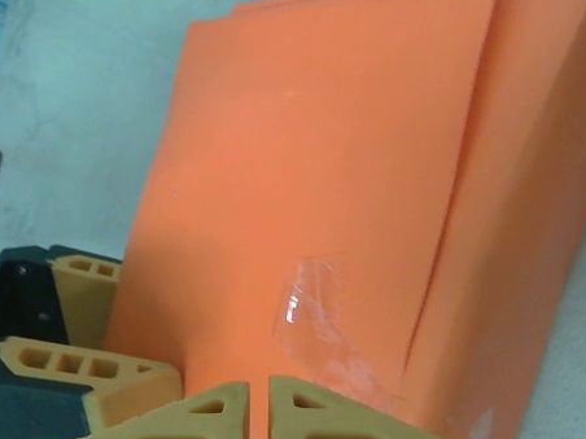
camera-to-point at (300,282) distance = 15.5 centimeters
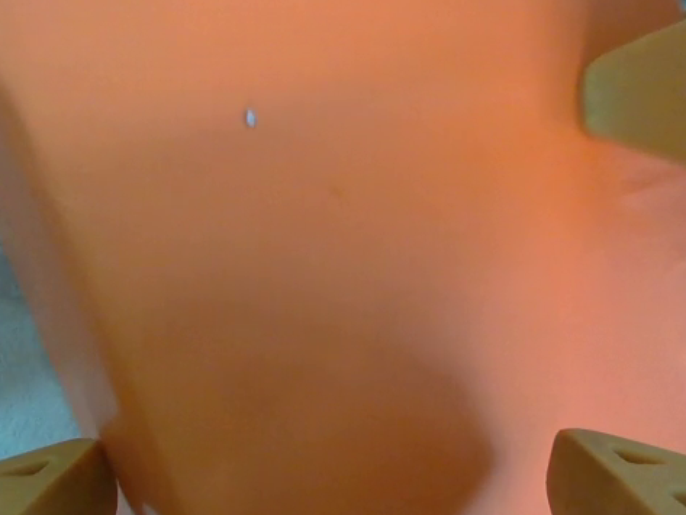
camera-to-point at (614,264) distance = 12.4 centimeters
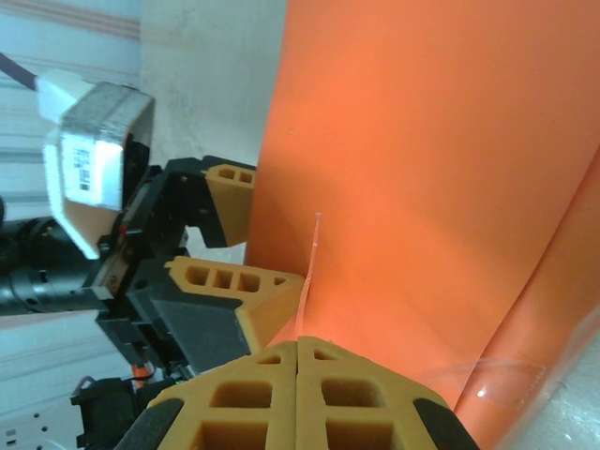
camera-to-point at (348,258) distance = 16.3 centimeters
